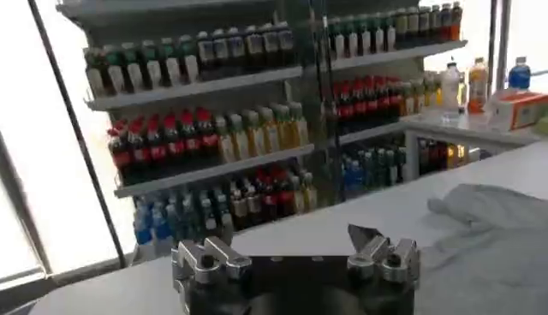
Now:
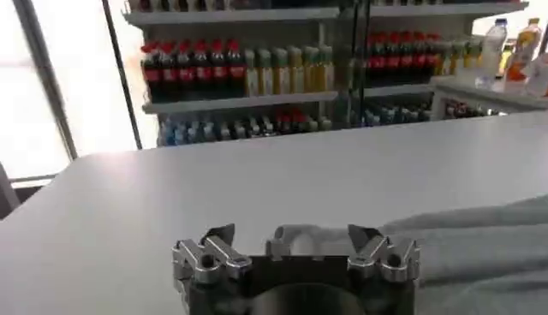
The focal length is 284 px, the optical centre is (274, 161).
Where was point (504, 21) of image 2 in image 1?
[455, 64]
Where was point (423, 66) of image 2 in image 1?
[389, 107]
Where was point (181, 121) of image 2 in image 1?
[158, 197]
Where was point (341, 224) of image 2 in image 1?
out of view
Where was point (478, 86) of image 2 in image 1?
[445, 124]
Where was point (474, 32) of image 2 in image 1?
[427, 69]
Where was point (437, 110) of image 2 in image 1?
[411, 147]
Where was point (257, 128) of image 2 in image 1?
[238, 193]
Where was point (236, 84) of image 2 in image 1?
[211, 153]
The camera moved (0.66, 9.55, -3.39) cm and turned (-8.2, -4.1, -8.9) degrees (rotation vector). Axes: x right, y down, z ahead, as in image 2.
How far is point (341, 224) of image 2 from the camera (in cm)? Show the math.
Same point in image 1: out of view, so can't triangulate
Estimated depth ≈ 31.7 cm
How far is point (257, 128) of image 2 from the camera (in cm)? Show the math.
Same point in image 1: (238, 193)
Lens distortion: small
Corrected for the turn = (238, 193) rotated by (8.2, 4.1, 8.9) degrees = (257, 148)
Disparity in y = 148 − 128 = 20 px
Pixels from centre = 148 − 161 = -13 px
Depth = (focal length × move down − pixels from centre × move ahead) / disparity = (284 × 9.55 − (-13) × (-3.39)) / 20 = (2712.2 − 44.07) / 20 = 2668.13 / 20 = 133.4 cm
